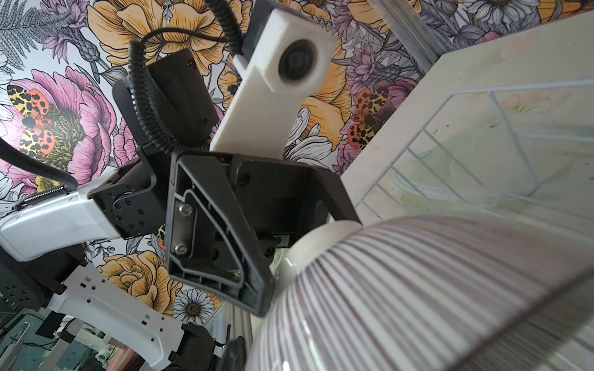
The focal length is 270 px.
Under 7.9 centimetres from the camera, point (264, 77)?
Nope.

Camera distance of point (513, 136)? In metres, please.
0.386 metres.

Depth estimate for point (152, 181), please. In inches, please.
8.8 inches.

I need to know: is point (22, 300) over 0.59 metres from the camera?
Nope.

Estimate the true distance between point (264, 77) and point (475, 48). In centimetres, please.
61.0 centimetres.

